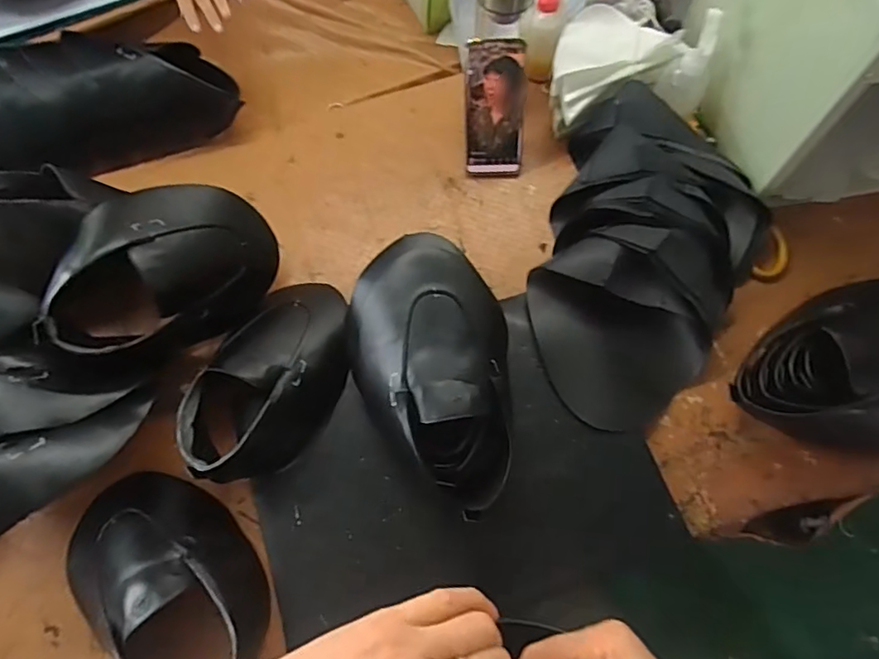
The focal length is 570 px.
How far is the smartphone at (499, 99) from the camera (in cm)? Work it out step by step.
Edges: (495, 38), (495, 176)
Actual span across the view: about 17.5 cm
Span in pixels = 176 - 38 = 138 px
Distance from the camera = focal length * actual span / span in pixels = 570 * 17.5 / 138 = 72.3 cm
